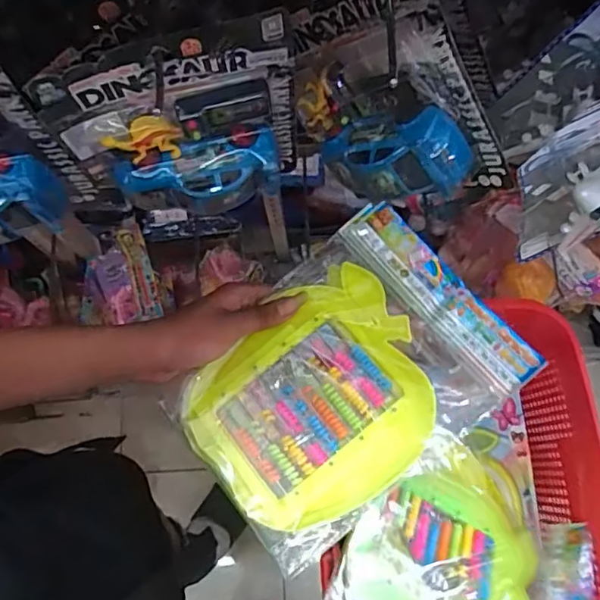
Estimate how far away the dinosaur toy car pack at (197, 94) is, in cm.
48.5
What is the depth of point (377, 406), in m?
0.45
